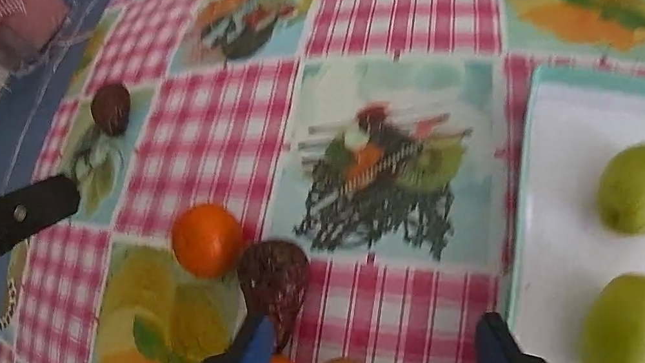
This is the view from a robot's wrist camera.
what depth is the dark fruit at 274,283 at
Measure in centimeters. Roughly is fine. 16cm.
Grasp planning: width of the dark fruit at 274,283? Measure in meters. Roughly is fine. 0.03m.
